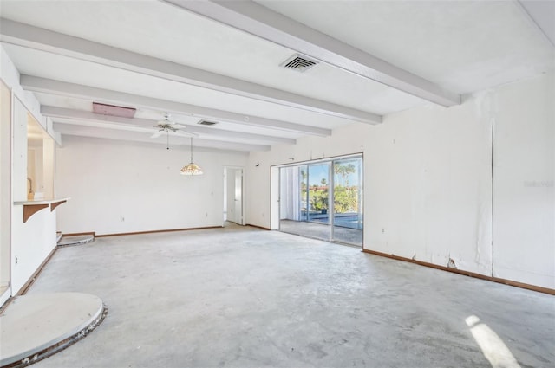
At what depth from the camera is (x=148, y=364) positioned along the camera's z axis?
200 centimetres

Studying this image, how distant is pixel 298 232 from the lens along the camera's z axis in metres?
8.14

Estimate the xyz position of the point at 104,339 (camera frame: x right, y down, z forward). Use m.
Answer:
(-1.43, 1.29, 2.33)

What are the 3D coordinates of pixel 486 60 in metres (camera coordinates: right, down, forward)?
(2.26, -1.34, 3.04)

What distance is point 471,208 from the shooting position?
4070 millimetres

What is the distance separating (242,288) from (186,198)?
19.2 feet

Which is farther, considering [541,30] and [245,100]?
[245,100]

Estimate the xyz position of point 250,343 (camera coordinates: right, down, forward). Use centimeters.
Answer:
(-22, 130, 228)

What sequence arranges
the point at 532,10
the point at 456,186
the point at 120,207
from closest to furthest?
the point at 532,10
the point at 456,186
the point at 120,207

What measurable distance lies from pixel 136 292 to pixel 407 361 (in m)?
2.99

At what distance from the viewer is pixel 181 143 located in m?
7.64

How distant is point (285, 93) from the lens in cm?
399

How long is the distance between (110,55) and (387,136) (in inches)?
177

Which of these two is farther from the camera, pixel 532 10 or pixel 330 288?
pixel 330 288

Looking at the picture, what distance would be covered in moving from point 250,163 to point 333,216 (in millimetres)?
4194

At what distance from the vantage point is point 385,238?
209 inches

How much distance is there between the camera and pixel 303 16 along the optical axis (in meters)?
2.25

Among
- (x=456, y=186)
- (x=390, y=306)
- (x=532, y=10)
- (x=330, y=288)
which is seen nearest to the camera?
(x=532, y=10)

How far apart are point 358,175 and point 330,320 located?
5.94 m

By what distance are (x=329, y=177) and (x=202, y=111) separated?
131 inches

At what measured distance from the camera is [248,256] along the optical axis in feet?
17.1

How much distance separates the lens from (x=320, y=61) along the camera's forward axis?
2.98 meters

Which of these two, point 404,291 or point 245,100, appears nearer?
point 404,291
